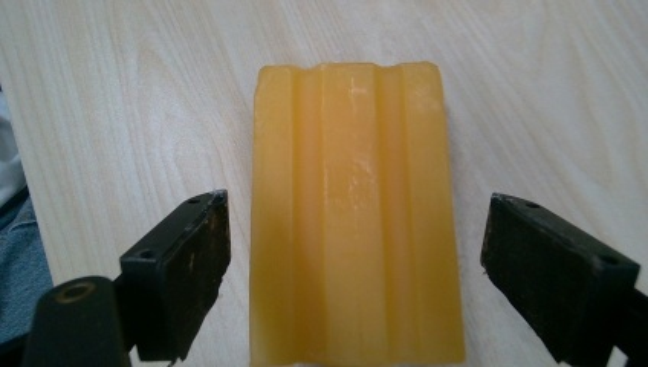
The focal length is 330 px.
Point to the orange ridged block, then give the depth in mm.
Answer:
(355, 207), 115 mm

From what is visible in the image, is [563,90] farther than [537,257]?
Yes

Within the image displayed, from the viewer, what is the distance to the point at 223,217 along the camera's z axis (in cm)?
9.0

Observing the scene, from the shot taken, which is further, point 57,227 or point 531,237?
point 57,227

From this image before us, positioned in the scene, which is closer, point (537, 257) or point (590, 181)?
point (537, 257)

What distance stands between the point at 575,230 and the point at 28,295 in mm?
286

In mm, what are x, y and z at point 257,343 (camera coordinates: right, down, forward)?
(-22, 53, 109)

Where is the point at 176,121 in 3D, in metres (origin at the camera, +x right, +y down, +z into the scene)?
(-0.069, -0.029, 0.155)

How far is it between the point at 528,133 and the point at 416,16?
0.252 feet

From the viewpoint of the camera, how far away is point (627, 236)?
0.462 ft

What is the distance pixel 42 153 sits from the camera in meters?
0.15

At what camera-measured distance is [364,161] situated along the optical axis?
0.12 metres

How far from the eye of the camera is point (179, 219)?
0.252ft

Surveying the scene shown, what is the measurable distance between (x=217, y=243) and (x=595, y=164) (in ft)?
0.53

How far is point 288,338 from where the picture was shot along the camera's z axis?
0.354 feet

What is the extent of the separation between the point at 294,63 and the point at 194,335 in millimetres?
126

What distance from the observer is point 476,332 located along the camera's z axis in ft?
0.45

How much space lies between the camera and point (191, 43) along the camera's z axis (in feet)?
0.53
